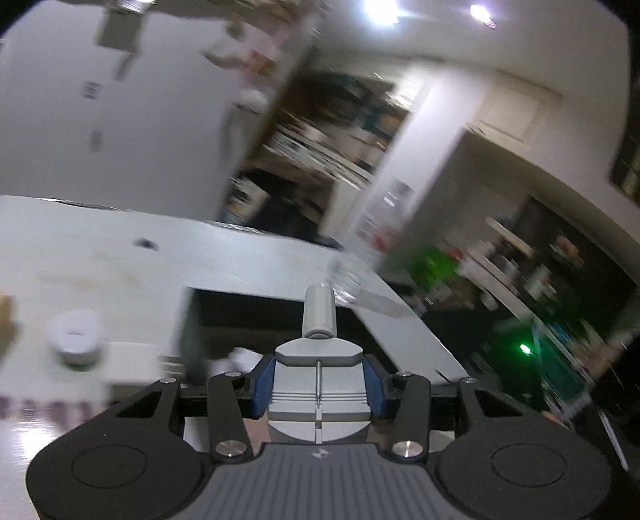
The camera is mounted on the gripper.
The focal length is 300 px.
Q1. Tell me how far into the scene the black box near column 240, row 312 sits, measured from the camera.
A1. 27.8 centimetres

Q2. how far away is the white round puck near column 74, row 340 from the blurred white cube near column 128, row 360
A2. 5.7 centimetres

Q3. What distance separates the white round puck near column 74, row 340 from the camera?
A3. 18.0 centimetres

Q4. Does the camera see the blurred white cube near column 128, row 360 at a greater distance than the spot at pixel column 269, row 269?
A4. nope

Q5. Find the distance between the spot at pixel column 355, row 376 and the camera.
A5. 12.8 centimetres

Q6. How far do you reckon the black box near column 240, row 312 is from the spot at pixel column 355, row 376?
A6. 17.6 centimetres

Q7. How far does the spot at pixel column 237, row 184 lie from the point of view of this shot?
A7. 109.2 centimetres

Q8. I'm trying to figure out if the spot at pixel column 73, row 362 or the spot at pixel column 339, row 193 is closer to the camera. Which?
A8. the spot at pixel column 73, row 362

